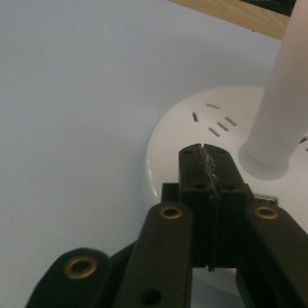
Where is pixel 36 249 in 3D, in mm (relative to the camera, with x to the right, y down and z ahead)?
(-56, 46, 138)

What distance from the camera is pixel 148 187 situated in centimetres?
13.0

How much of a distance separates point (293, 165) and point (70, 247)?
4.55 inches

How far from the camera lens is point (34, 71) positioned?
0.222m

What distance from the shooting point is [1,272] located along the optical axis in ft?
0.434

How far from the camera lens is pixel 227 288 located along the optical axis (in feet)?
0.323

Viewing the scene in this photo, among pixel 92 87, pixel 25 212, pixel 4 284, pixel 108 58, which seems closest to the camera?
pixel 4 284

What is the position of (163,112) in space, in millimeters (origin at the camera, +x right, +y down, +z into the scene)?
(7, -29, 195)

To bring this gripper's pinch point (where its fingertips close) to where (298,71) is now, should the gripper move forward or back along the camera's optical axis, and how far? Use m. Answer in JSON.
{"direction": "back", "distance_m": 0.026}

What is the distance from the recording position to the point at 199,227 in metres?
0.073

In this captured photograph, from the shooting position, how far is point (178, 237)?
0.061m

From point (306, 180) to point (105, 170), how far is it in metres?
0.107

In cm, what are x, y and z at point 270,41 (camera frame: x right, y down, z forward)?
(10.8, -10.4, 25.1)

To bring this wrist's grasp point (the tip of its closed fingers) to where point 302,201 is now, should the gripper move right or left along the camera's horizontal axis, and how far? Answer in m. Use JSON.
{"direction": "right", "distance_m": 0.049}

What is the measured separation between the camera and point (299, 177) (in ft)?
0.413

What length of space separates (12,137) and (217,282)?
150 millimetres

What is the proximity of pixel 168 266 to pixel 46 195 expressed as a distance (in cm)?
12.0

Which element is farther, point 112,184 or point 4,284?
point 112,184

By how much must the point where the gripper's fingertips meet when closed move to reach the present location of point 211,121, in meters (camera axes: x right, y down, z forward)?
(0.014, -0.024, 0.037)

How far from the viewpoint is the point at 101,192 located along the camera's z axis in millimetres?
157

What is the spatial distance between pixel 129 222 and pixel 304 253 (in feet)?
0.338

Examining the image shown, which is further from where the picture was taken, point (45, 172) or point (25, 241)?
point (45, 172)

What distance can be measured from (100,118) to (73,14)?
5.77 inches

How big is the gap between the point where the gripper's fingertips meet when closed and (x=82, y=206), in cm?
7.2

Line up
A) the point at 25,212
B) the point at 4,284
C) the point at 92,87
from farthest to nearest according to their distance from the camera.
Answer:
1. the point at 92,87
2. the point at 25,212
3. the point at 4,284

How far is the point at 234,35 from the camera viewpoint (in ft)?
0.841

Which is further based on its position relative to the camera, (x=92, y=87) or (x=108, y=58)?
(x=108, y=58)
